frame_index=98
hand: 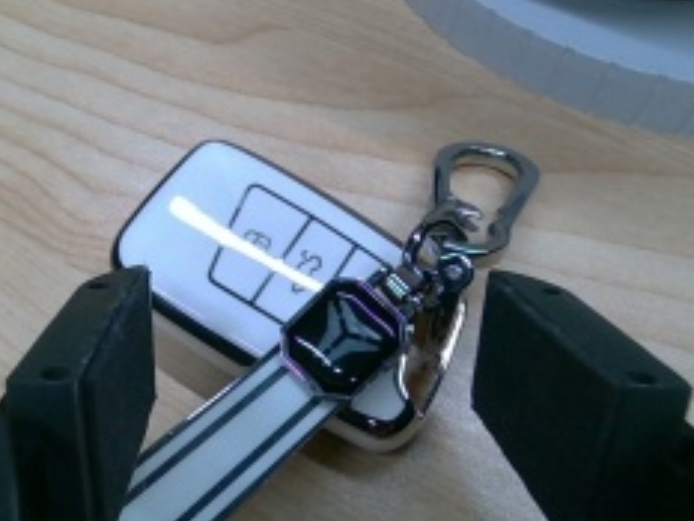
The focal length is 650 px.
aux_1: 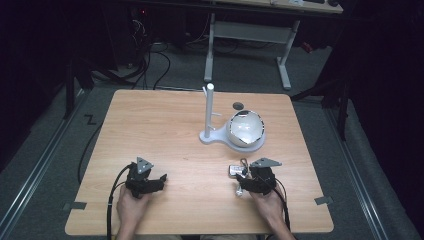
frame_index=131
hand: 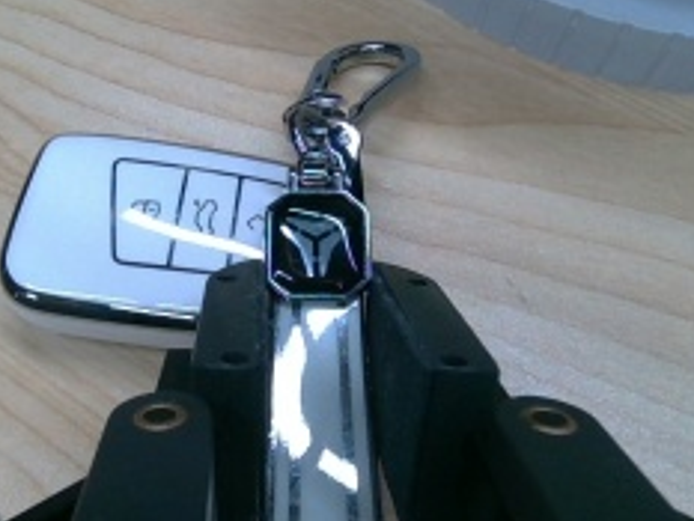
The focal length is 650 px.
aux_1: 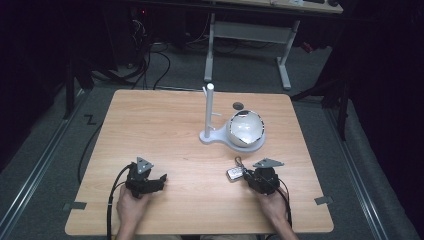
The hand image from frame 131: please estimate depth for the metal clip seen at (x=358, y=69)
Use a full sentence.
The camera is separated from the metal clip seen at (x=358, y=69) by 15.5 cm.

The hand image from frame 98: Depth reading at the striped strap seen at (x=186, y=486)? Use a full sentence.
Along the camera's viewing axis, the striped strap seen at (x=186, y=486) is 9.1 cm out.

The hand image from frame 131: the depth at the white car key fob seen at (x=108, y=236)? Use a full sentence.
Looking through the camera, the white car key fob seen at (x=108, y=236) is about 11.6 cm away.

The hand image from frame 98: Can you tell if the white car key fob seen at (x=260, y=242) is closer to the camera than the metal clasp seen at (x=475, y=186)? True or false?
true

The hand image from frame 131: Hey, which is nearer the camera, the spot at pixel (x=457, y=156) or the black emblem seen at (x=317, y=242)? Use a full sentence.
Depth-wise, of the spot at pixel (x=457, y=156) and the black emblem seen at (x=317, y=242), the nearer is the black emblem seen at (x=317, y=242).

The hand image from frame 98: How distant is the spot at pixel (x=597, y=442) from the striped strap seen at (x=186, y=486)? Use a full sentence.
distance from the striped strap seen at (x=186, y=486) to the spot at pixel (x=597, y=442) is roughly 5.5 cm

